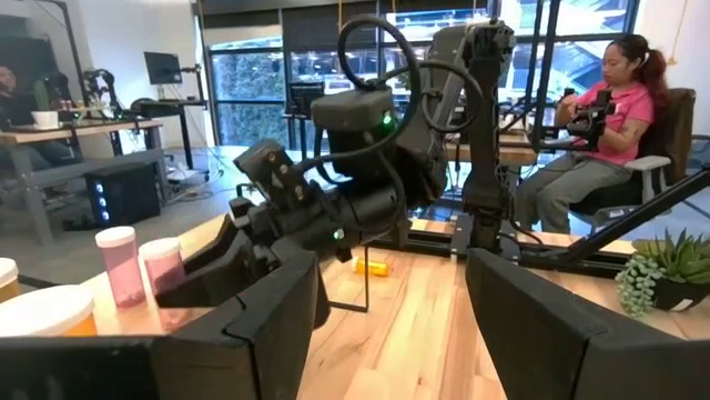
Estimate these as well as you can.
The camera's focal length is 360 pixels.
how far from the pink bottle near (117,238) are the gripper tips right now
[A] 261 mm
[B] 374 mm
[A]
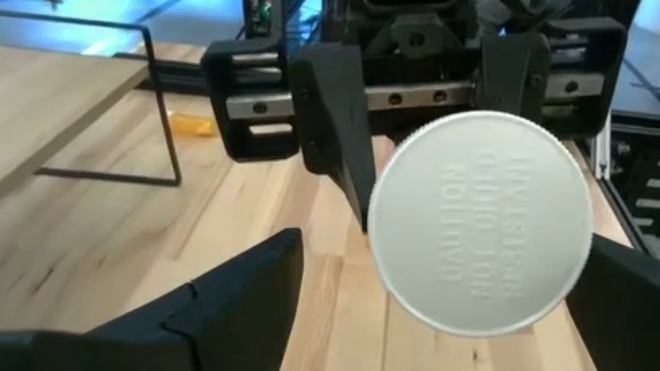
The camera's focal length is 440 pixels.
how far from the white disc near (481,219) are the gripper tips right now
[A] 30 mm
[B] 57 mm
[A]
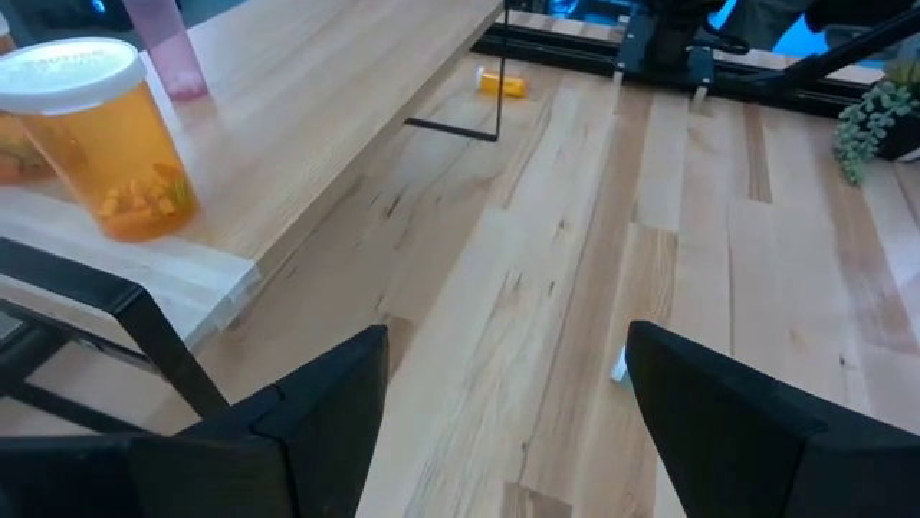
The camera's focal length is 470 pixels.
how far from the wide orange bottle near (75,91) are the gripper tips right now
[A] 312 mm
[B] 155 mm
[B]
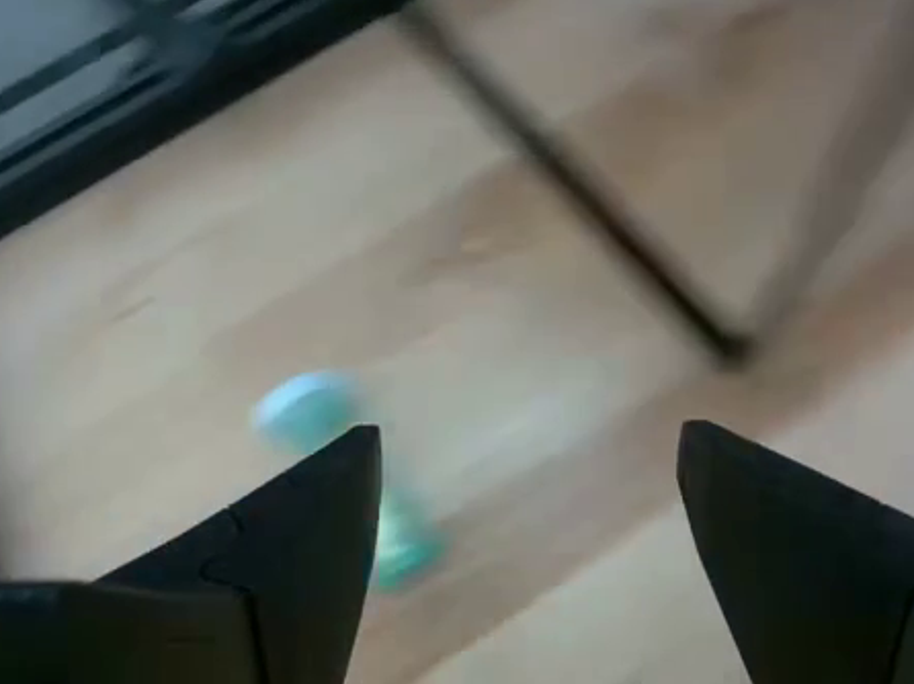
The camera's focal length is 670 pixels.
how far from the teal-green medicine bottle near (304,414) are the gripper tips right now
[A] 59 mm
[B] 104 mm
[B]
